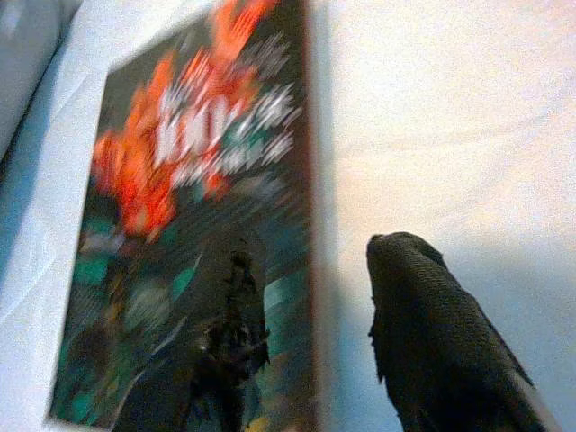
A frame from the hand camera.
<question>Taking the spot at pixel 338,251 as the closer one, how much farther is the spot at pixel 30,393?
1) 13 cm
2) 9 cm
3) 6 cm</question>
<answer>3</answer>
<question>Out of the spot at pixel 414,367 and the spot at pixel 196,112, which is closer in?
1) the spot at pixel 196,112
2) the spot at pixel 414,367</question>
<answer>2</answer>
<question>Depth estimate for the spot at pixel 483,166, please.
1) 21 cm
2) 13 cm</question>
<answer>2</answer>
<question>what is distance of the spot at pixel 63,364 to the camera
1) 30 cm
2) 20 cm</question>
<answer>2</answer>
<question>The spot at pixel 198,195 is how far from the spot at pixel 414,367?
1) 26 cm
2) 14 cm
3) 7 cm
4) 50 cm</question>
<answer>2</answer>
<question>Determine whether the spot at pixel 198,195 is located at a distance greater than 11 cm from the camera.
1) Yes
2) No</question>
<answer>1</answer>
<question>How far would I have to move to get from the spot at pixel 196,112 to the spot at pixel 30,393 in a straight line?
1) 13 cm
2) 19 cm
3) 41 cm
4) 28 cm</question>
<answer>2</answer>
